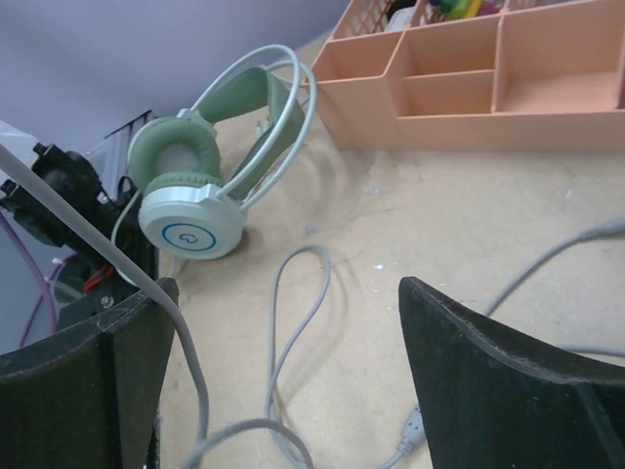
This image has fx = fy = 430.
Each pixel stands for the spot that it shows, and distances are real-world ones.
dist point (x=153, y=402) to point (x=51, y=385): 56 mm
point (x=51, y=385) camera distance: 69 mm
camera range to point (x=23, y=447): 61 mm
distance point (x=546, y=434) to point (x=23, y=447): 80 mm
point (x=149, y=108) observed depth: 704 mm
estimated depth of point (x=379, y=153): 434 mm
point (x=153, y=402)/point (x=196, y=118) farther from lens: point (x=196, y=118)
